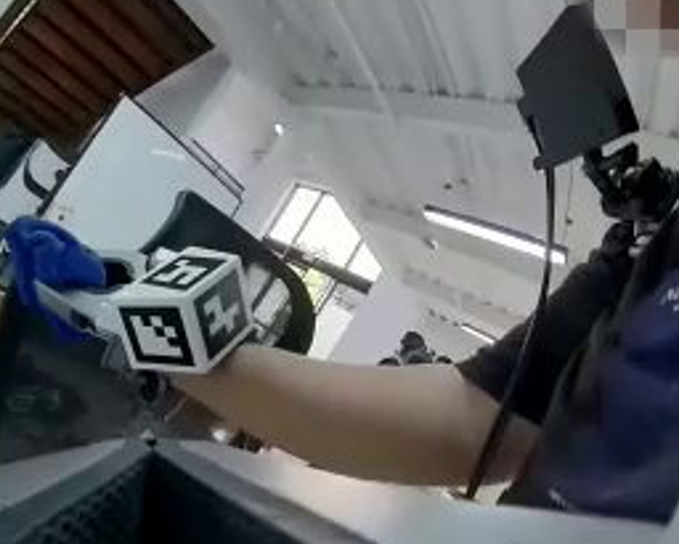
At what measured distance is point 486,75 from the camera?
2.397 meters

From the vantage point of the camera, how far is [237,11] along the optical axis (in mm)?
2538

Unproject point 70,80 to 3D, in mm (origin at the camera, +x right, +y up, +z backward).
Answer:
(-2316, 1825, -2887)

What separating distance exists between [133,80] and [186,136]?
40.79 inches

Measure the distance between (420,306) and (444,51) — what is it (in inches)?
146.42

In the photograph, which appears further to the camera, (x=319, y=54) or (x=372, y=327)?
(x=372, y=327)

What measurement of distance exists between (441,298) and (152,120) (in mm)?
4408

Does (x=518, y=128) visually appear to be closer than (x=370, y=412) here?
No

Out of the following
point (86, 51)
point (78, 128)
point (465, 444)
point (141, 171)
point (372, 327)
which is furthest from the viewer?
point (372, 327)

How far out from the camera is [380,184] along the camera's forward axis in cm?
428.1

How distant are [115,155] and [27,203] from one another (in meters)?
1.293

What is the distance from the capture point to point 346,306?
5326 millimetres

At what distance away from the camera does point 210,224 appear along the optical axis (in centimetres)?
52.3

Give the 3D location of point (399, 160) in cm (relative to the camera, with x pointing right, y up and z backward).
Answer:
(55.1, 96.1, -371.3)

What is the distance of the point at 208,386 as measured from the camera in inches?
12.92

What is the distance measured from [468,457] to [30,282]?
0.410m

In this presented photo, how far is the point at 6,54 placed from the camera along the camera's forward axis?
2.410 meters

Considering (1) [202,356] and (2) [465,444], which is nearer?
(1) [202,356]

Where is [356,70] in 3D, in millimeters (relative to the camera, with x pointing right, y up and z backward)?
(200, 1421, -2854)

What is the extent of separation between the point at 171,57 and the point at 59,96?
4.020ft

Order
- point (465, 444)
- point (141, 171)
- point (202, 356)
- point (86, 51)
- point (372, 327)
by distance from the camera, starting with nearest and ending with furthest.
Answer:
point (202, 356) < point (465, 444) < point (141, 171) < point (86, 51) < point (372, 327)

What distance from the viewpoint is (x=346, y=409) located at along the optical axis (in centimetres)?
33.8

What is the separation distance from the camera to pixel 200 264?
11.43 inches
